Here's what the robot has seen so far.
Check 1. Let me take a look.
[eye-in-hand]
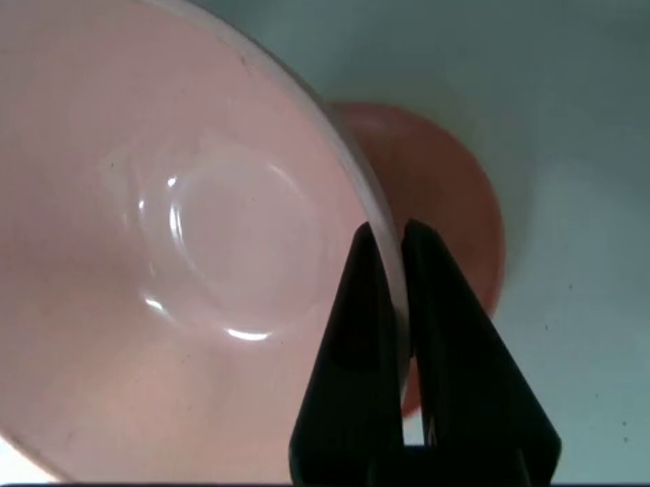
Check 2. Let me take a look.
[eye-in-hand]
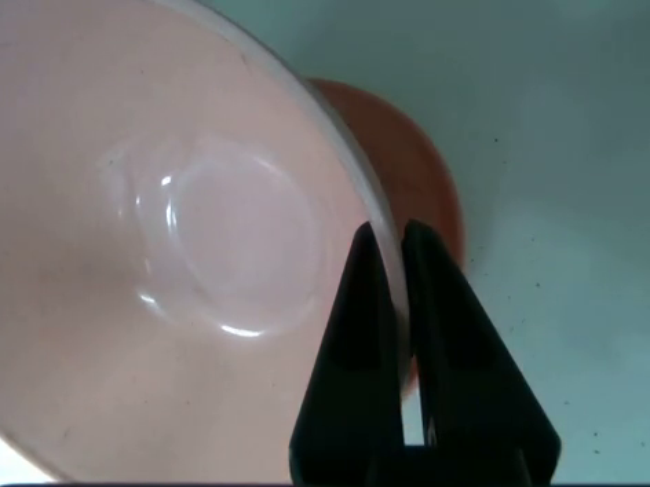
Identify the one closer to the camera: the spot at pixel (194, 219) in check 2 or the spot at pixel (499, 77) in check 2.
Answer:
the spot at pixel (194, 219) in check 2
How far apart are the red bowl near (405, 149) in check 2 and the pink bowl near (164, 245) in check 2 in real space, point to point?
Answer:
approx. 10.4cm
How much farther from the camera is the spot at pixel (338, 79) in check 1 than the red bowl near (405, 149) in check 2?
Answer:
6.3cm
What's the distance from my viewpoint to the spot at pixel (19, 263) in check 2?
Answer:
approx. 16.2cm
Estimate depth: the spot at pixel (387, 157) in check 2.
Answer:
approx. 19.4cm
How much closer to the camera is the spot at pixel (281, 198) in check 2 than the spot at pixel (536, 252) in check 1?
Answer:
2.6cm
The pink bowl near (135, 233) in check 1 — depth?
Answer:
approx. 17.4cm
